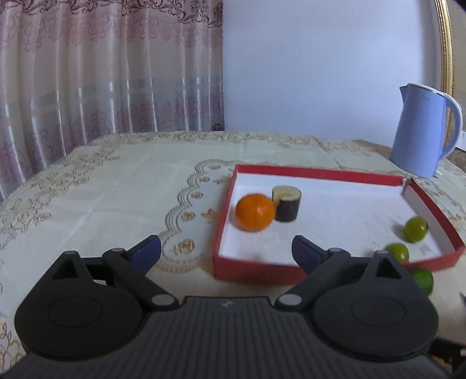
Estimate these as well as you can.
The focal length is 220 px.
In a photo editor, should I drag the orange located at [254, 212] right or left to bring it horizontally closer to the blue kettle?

right

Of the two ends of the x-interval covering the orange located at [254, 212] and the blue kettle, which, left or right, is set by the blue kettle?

right

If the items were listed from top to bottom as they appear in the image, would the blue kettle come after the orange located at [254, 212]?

no

